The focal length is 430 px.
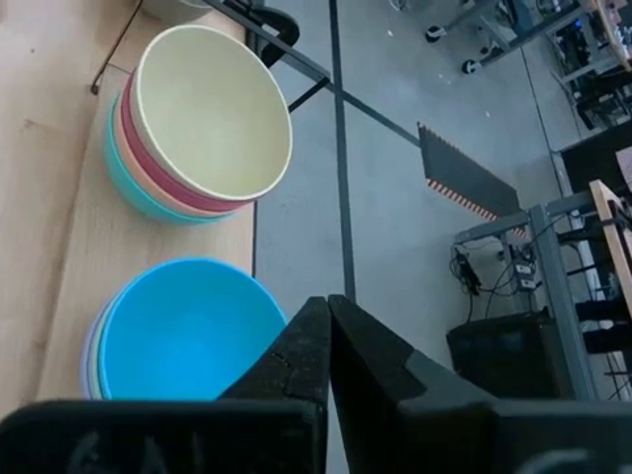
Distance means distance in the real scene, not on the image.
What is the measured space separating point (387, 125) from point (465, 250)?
3.005ft

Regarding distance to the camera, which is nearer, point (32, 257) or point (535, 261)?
point (32, 257)

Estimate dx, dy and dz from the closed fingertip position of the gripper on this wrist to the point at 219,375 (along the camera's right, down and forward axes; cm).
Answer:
(-8.4, 9.8, 24.3)

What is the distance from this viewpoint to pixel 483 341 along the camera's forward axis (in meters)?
2.204

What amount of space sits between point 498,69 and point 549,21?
2.932ft

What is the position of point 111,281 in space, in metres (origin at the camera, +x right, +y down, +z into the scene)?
(-0.187, 0.040, 0.374)

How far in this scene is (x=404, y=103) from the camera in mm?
2832

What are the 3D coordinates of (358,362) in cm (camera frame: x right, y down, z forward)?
(0.7, 2.2, 7.5)

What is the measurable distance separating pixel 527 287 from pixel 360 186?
119.9 cm

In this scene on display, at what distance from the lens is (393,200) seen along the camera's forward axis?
2.383m

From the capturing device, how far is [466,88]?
3649 millimetres

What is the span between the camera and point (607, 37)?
4986 mm

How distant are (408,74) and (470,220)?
108.4 cm

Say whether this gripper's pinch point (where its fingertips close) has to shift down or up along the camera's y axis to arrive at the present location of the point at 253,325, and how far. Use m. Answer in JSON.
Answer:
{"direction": "down", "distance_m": 0.055}

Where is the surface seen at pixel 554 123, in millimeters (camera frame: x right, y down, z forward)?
(2778, -1330, 5202)

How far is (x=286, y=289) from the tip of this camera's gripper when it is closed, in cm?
156.4

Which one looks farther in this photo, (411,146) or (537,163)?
(537,163)

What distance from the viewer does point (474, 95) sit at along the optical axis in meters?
3.711

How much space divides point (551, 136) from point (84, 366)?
5544 millimetres

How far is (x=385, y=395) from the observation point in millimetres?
62

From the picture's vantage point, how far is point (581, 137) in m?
5.714

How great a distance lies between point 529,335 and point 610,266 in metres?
0.781

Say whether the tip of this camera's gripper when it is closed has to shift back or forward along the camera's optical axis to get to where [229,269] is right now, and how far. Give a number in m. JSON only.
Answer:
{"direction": "forward", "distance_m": 0.227}

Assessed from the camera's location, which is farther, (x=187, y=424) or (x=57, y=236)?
(x=57, y=236)

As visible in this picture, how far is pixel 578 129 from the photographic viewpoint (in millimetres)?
5767

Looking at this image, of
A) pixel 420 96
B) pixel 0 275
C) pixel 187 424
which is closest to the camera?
pixel 187 424

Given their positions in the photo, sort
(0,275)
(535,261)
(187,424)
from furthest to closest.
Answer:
(535,261) → (0,275) → (187,424)
